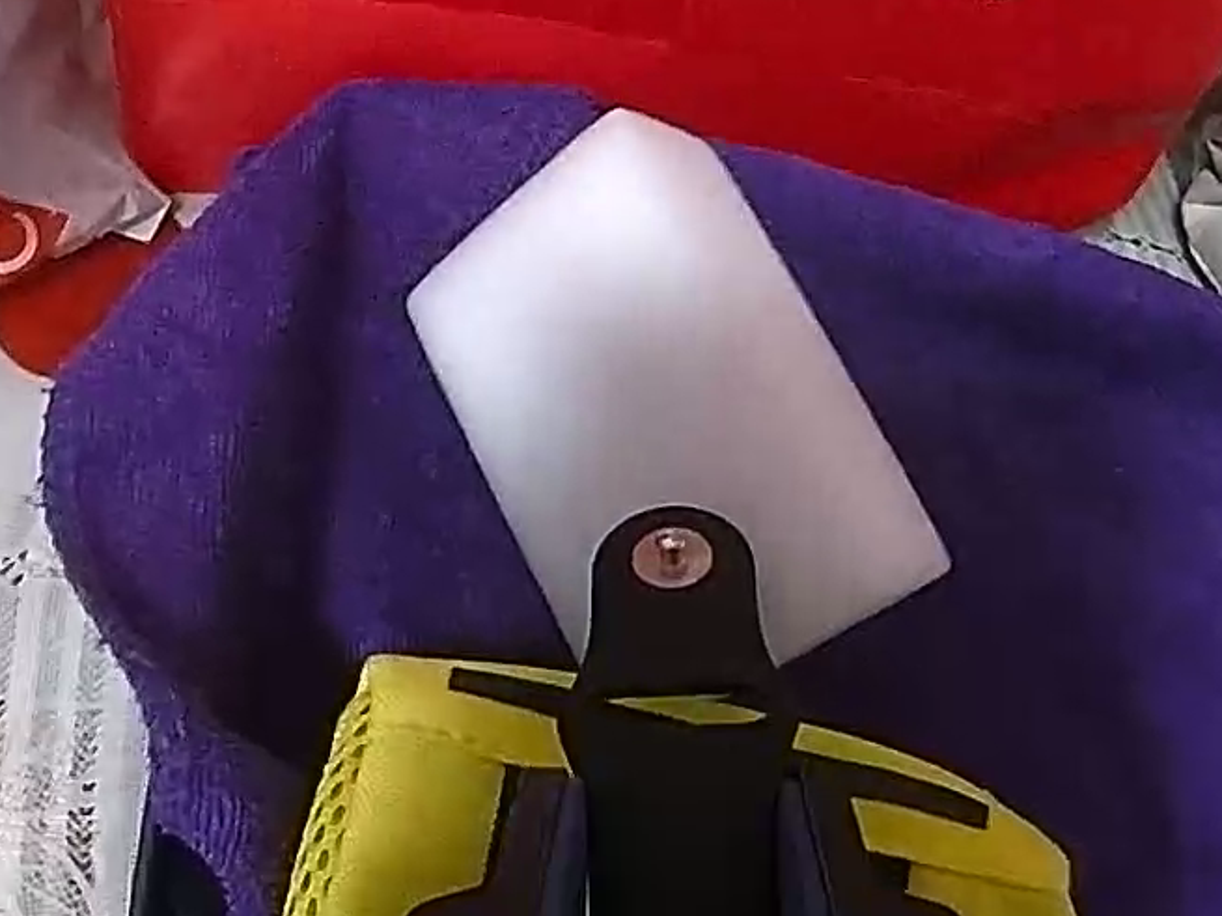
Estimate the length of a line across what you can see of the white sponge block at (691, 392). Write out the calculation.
Real size ≈ 5.5 cm
Opposite edges: (499, 502), (818, 321)
Size in pixels = √((818 − 499)² + (502 − 321)²) = 367 px
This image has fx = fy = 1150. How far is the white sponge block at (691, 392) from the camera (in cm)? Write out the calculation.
Depth = focal length × real size / size in pixels = 1150 × 5.5 / 367 = 17.2 cm
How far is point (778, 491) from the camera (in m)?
0.160
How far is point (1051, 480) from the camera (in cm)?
23.5
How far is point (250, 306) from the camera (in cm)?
16.0
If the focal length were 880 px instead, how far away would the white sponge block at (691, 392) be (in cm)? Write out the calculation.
Depth = focal length × real size / size in pixels = 880 × 5.5 / 367 = 13.2 cm
